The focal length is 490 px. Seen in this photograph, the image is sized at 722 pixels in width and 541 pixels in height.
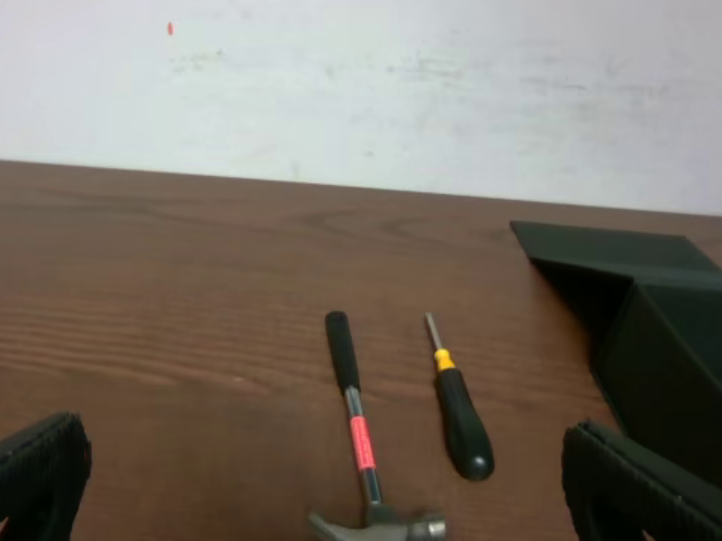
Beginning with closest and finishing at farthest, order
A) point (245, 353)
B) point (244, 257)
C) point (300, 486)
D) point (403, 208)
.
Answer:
point (300, 486) → point (245, 353) → point (244, 257) → point (403, 208)

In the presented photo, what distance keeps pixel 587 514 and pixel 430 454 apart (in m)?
0.212

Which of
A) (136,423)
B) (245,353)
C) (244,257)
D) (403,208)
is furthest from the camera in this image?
(403,208)

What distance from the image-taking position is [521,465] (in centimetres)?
29.1

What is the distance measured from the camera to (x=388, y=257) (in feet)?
1.571

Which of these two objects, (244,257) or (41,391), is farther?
(244,257)

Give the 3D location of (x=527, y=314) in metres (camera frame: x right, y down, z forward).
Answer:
(0.138, 0.037, 0.419)

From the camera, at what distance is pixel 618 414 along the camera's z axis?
330mm

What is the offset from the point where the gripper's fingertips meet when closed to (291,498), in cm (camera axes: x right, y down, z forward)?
(-3.0, 8.8, 16.3)

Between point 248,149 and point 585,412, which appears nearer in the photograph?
point 585,412

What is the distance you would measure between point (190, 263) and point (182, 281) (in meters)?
0.031

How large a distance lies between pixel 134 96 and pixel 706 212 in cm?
70.7

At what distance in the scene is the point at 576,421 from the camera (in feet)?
1.067

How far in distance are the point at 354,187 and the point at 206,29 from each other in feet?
0.791

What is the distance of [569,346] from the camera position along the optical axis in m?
0.389

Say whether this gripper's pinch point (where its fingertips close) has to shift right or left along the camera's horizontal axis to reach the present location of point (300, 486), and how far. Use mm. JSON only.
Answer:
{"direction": "left", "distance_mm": 26}

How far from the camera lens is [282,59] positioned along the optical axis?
1.730 feet

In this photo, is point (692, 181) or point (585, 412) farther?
point (692, 181)

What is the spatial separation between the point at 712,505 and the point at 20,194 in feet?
2.110

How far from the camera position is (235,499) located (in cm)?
25.3

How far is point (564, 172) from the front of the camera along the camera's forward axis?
1.965 ft

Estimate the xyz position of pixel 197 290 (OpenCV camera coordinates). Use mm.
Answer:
(-139, 17, 405)

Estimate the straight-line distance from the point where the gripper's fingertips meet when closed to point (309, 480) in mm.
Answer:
192

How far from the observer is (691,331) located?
0.340m

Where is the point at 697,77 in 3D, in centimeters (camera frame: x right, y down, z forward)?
(35.8, -20.7, 54.2)

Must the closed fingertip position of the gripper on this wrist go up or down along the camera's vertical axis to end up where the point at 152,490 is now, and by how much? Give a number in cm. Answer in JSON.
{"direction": "down", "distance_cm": 8.4}

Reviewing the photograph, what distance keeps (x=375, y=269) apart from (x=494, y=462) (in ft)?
0.715
